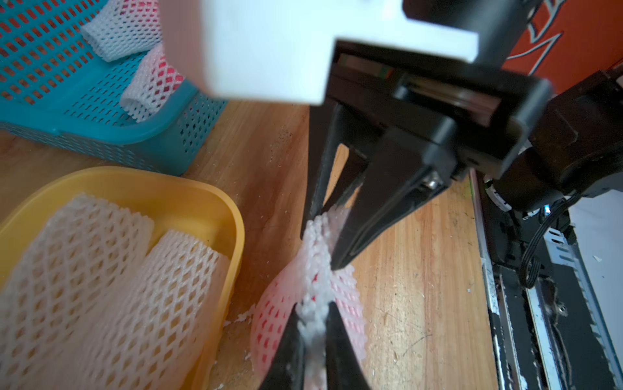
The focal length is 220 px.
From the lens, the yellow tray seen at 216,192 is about 182 mm away.
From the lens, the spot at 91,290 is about 152 mm away.
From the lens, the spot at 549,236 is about 286 mm away.
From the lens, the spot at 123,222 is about 173 mm away.
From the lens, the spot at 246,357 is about 183 mm away.
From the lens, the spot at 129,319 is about 147 mm away.
